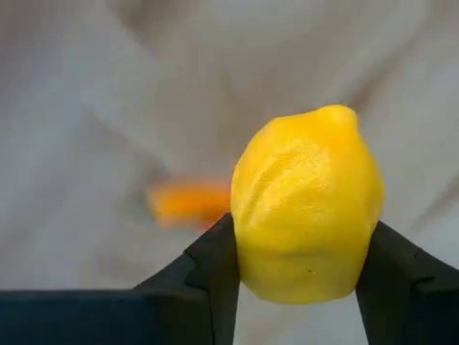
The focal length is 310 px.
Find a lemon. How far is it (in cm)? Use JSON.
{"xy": [308, 185], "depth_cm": 7.8}
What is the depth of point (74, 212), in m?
0.156
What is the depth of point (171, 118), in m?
0.152
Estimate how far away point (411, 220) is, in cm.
21.4
